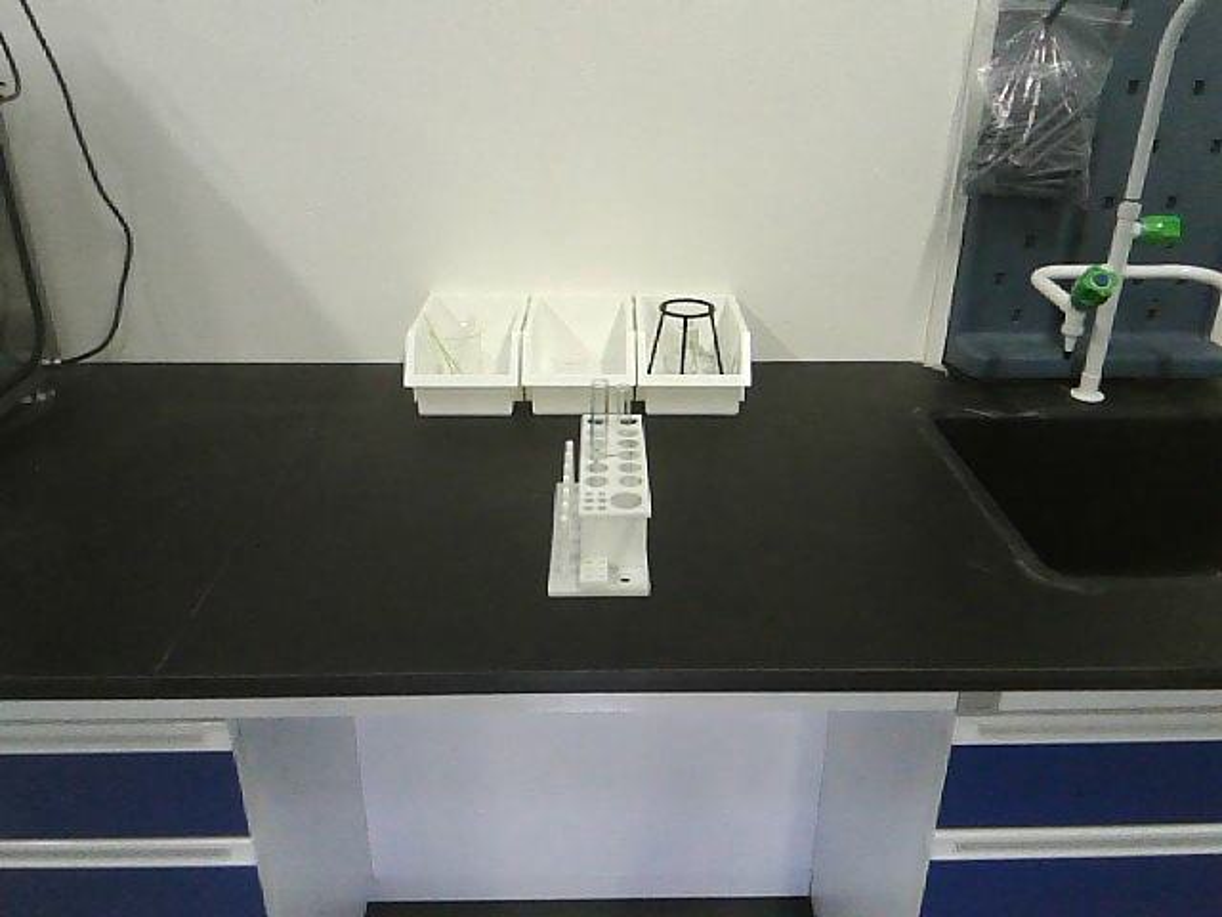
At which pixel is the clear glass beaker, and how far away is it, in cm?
(457, 321), 145.1 cm
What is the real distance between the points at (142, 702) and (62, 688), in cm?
7.1
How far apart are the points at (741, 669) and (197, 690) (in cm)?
50.0
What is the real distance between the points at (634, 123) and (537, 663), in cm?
84.6
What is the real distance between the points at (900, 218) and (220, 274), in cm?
104.6
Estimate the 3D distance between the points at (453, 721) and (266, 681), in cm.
52.2
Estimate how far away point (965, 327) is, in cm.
144.7
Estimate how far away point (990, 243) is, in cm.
140.5
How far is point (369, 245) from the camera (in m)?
1.43
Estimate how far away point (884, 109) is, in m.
1.36
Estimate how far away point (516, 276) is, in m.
1.45
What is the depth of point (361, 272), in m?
1.44
